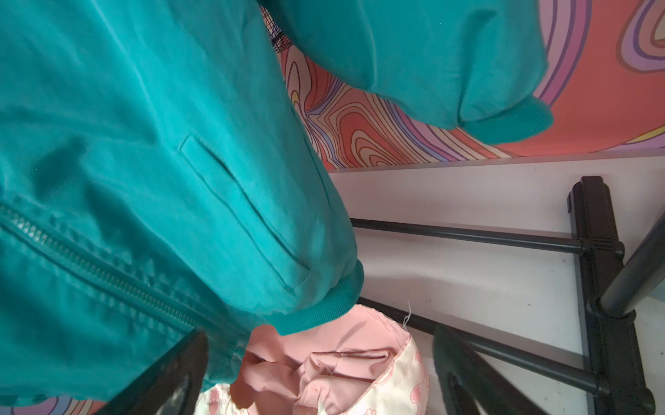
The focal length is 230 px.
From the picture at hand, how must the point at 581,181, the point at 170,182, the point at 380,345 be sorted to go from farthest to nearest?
1. the point at 581,181
2. the point at 380,345
3. the point at 170,182

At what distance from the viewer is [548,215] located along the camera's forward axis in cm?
38.6

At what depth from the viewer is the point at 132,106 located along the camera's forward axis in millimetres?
113

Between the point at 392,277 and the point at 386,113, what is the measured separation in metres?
0.36

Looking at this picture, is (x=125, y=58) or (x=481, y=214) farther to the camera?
(x=481, y=214)

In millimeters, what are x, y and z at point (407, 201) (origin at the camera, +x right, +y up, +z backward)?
(201, 14, -541)

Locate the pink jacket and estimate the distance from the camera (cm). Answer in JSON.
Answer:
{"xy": [342, 374], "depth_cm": 27.7}

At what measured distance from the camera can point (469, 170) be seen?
0.51 m

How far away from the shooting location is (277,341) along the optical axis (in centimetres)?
33.8

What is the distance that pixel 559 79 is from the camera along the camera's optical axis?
1.252 ft

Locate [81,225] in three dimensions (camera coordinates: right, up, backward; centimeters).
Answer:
(-12.4, -0.9, -12.0)

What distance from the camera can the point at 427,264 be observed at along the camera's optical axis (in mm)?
430

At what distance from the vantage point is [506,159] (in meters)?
0.50

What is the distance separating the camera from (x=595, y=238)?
312 mm

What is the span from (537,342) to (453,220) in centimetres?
20.9

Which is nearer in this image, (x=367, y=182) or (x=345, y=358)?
(x=345, y=358)

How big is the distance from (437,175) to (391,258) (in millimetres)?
225

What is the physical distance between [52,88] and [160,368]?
0.396ft
